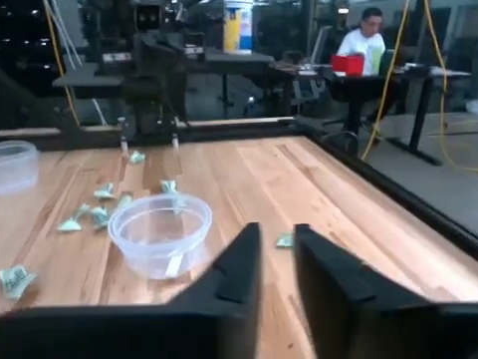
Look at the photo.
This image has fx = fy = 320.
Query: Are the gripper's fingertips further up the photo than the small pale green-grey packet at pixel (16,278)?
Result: yes
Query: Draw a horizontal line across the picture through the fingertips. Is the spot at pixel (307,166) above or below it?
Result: above
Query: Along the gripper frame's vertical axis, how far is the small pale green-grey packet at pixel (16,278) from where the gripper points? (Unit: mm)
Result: down by 148 mm
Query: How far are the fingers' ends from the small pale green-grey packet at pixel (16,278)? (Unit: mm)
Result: around 331 mm
